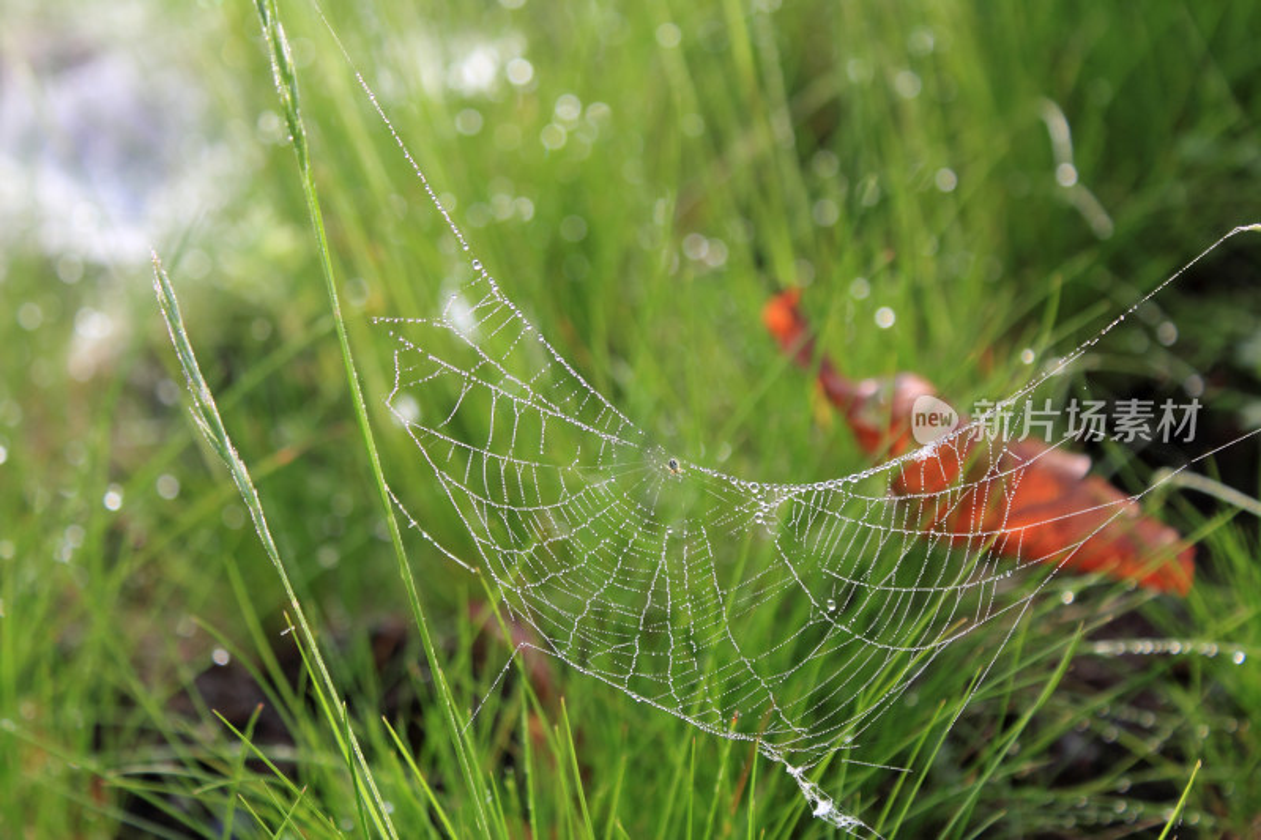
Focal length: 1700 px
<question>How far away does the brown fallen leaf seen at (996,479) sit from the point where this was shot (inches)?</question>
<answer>12.1 in</answer>
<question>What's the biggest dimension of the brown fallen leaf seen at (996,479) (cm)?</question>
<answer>9.0 cm</answer>
